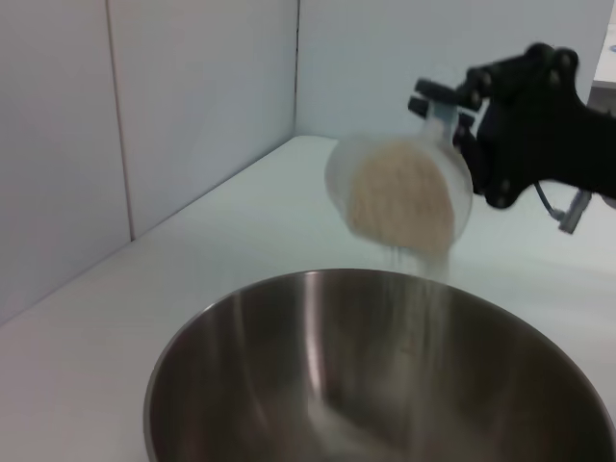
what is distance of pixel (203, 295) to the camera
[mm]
511 mm.
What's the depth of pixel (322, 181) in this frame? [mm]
Depth: 745 mm.
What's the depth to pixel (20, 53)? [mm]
Roughly 417 mm.
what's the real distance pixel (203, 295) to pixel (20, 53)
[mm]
I get 233 mm.
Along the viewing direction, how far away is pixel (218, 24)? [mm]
Pixel (218, 24) sits about 640 mm away.
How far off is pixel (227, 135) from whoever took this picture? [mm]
Maybe 714 mm.
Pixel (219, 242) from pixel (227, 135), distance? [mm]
Looks like 175 mm.
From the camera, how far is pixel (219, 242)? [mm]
I'd estimate 596 mm.
